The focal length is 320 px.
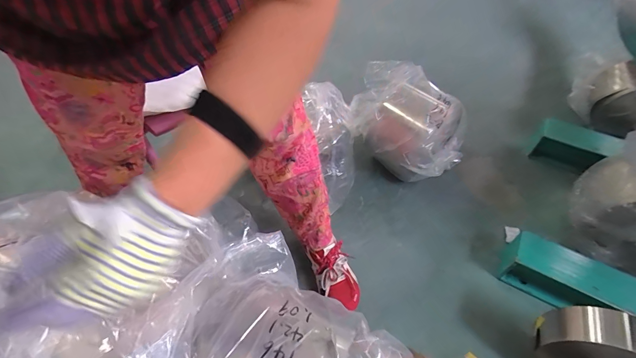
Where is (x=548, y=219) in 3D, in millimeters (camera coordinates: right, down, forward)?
(640, 112, 877)

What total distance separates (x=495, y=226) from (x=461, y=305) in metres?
0.258

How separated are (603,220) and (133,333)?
0.990 metres

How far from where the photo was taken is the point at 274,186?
0.629 metres

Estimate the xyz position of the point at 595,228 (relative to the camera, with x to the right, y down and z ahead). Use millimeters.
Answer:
(679, 121, 772)

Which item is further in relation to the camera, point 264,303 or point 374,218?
point 374,218

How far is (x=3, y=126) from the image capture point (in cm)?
162.8

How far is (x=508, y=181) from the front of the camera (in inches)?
38.67

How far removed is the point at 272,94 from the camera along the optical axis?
252mm

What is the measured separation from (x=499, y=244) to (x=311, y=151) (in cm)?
61.2

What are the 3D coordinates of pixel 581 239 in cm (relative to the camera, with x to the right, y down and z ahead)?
(67.8, 15.6, 81.3)

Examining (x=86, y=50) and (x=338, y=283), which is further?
(x=338, y=283)

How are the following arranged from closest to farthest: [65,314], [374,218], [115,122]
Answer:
[65,314] < [115,122] < [374,218]

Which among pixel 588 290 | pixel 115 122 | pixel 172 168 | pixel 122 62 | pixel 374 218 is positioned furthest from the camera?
pixel 374 218

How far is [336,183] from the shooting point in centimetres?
87.1

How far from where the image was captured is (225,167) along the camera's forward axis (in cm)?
25.5

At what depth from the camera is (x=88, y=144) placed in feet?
2.125

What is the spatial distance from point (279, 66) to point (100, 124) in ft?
1.734

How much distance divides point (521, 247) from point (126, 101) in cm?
91.6

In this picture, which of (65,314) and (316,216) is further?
(316,216)

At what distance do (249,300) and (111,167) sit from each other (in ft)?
1.866

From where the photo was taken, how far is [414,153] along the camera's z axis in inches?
33.28

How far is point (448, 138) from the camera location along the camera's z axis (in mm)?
890
